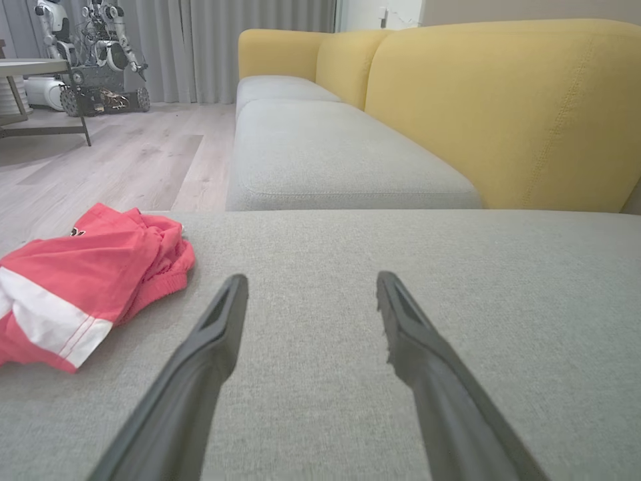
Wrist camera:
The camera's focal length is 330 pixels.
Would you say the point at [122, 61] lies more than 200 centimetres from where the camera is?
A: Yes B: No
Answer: A
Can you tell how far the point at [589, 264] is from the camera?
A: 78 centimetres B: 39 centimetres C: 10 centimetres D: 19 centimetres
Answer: B
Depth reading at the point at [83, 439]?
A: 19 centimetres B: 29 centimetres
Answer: A
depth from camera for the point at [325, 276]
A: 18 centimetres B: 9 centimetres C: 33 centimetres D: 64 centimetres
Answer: C
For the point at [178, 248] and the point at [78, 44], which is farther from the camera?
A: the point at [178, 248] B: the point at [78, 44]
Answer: B
